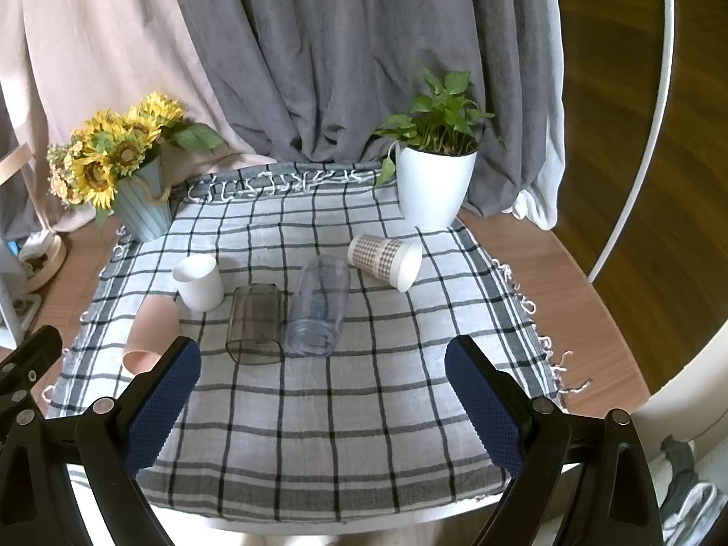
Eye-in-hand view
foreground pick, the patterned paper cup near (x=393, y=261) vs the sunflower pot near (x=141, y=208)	The patterned paper cup.
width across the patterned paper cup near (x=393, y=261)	0.06 m.
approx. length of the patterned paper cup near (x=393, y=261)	0.11 m.
